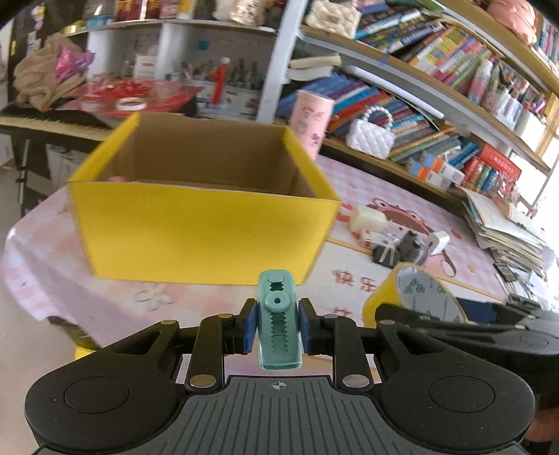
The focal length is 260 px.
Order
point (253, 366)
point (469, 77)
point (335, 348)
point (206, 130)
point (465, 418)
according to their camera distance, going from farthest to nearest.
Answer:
point (469, 77)
point (206, 130)
point (253, 366)
point (335, 348)
point (465, 418)

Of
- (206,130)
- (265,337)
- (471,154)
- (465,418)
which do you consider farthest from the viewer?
(471,154)

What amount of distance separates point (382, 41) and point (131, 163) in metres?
0.67

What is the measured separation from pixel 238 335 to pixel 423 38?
2.692ft

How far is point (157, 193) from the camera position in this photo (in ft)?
0.60

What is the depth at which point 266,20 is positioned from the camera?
21.18 inches

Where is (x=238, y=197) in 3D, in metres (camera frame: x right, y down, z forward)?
(-0.033, -0.035, 0.201)

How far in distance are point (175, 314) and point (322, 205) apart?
171 mm

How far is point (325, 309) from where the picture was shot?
0.28 m

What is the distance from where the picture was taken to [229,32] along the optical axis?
72.8 centimetres

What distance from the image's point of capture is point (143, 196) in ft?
0.59

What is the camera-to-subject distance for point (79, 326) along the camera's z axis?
7.24 inches

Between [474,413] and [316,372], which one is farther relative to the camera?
[316,372]

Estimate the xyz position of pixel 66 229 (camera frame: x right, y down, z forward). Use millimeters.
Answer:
(-281, -17, 257)

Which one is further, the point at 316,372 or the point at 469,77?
the point at 469,77

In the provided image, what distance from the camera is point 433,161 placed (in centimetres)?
63.6

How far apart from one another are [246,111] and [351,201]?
0.51 m

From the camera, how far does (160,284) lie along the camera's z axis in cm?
24.8

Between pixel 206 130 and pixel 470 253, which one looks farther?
pixel 470 253

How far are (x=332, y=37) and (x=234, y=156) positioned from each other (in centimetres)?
43.2

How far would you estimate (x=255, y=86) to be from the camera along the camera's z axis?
756 millimetres

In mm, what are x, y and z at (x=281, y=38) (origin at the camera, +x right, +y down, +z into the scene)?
(1, -501, 500)

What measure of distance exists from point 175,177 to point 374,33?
620 mm
